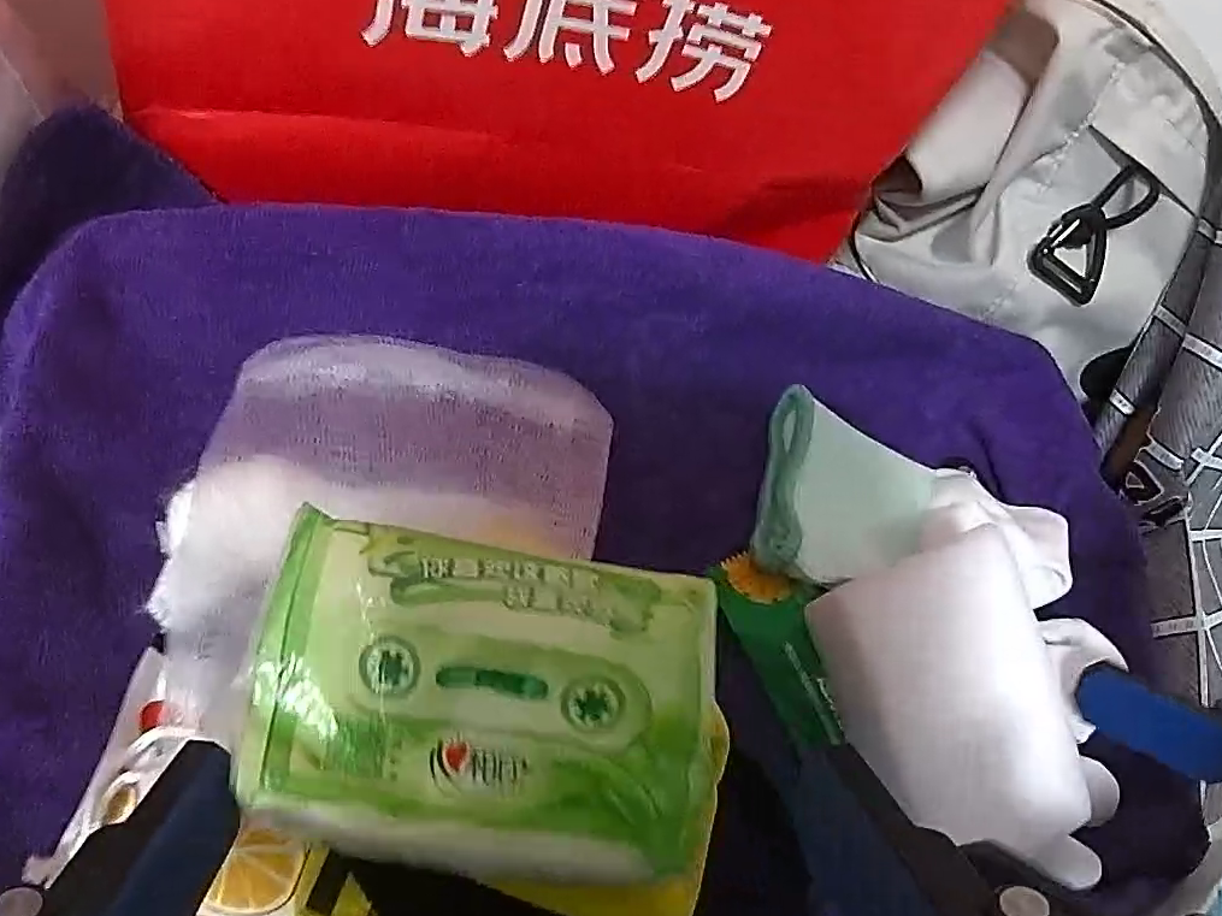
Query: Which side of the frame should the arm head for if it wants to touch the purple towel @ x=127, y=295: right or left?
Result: left
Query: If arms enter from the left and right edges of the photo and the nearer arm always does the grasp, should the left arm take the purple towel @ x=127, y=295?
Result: yes
